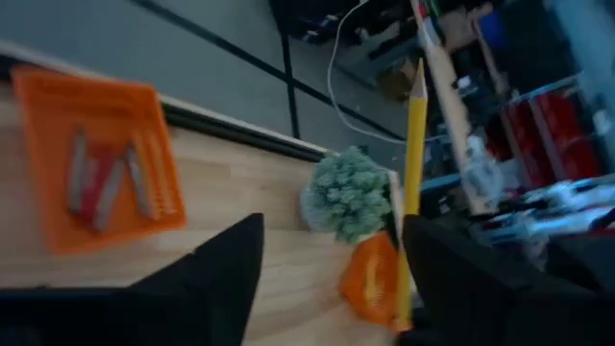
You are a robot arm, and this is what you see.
The small potted plant seen at (344, 202), left of the hand or right of it?

From what I can see, right.

Quick one: depth of the small potted plant seen at (344, 202)?

About 454 millimetres.

